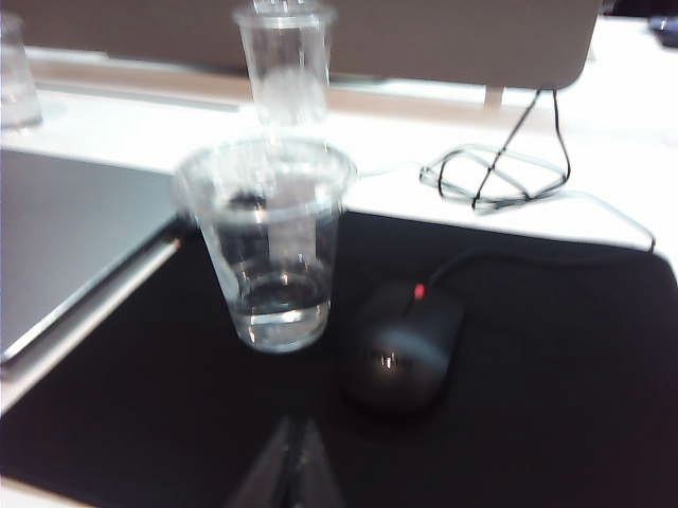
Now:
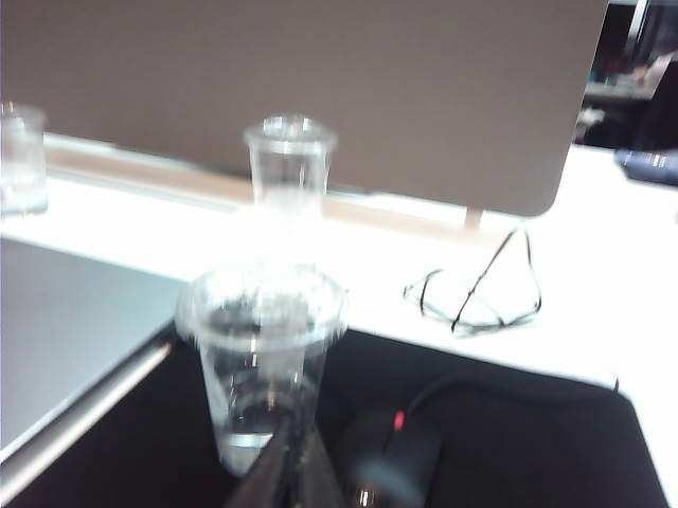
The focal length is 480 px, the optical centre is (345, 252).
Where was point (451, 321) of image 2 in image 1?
[472, 198]
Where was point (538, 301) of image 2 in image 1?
[566, 171]
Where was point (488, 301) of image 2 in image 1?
[511, 175]
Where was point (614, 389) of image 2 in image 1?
[650, 251]
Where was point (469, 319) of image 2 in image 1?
[491, 194]
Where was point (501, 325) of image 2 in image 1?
[526, 199]
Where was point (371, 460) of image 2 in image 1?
[390, 326]
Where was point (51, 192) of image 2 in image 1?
[43, 105]
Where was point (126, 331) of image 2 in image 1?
[132, 227]
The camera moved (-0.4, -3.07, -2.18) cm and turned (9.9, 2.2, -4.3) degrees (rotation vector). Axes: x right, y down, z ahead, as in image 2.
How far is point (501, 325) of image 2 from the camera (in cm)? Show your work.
Same point in image 1: (526, 199)
Lens distortion: small
With the camera's turn undone = (526, 199) rotated by (-9.9, -2.2, 4.3) degrees = (505, 295)
Disparity in y = 295 - 325 = -30 px
Pixels from centre = 295 - 252 = 43 px
Depth = (focal length * move down - pixels from centre * move ahead) / disparity = (480 * (-3.07) - 43 * (-2.18)) / (-30) = (-1473.6 - (-93.74)) / (-30) = -1379.86 / (-30) = 46.0 cm
